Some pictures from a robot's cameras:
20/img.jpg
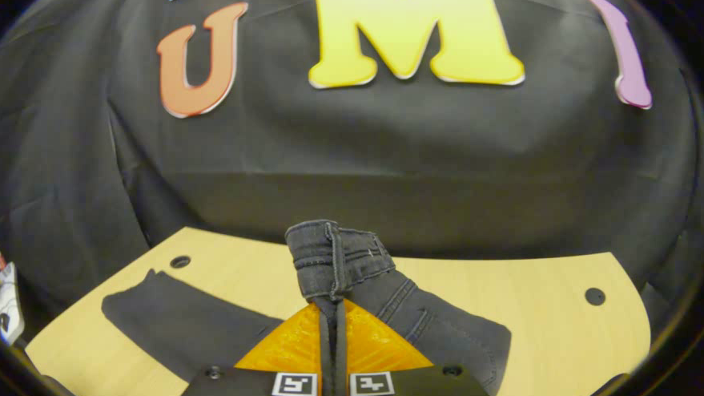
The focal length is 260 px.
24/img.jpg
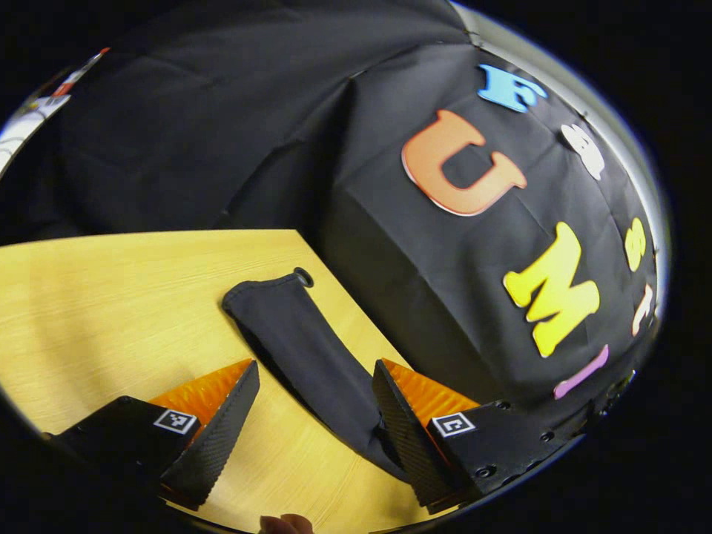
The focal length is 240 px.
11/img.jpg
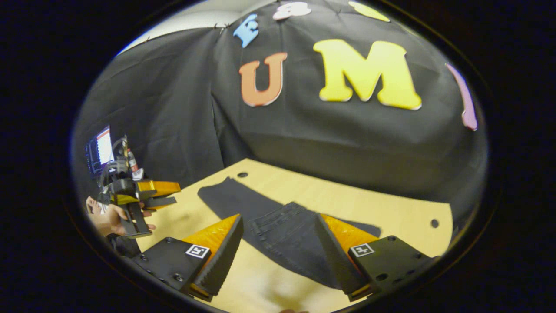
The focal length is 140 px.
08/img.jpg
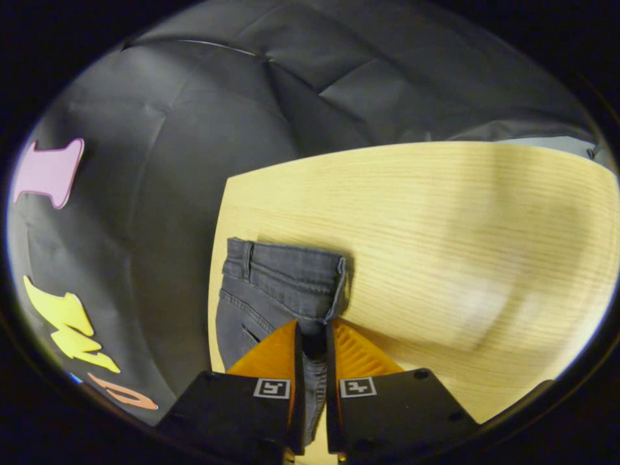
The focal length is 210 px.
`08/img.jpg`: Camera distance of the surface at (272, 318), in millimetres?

152

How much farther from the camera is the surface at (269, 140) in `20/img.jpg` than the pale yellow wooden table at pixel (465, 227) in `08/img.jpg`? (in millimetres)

434

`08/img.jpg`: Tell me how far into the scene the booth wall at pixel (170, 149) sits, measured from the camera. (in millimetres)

339

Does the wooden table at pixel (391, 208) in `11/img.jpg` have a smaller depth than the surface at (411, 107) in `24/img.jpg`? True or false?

True

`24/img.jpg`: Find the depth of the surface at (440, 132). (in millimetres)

463

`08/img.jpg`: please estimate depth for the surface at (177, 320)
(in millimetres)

403

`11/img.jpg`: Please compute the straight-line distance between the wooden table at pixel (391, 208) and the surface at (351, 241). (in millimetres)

481

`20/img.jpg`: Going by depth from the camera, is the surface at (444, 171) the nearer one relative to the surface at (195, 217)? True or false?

True

